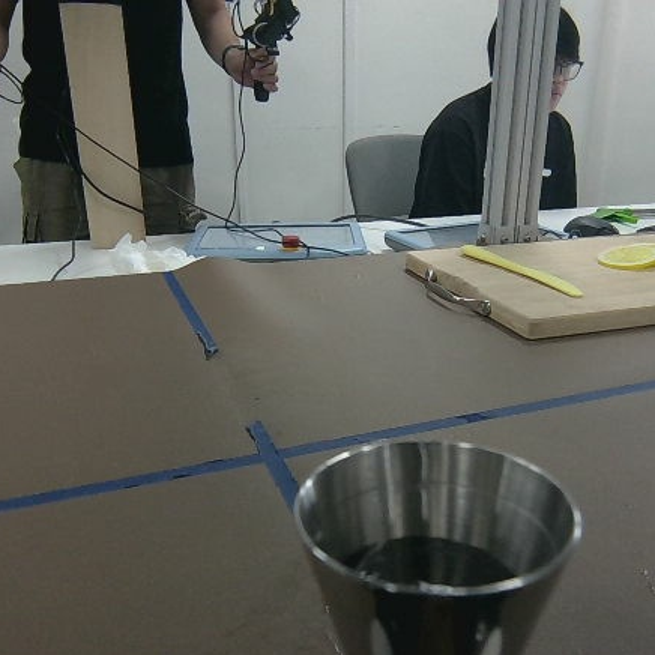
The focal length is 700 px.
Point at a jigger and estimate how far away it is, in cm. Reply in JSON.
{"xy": [437, 541], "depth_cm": 19.8}
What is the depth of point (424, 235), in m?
1.262
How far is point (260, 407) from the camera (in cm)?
42.3
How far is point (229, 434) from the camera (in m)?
0.392
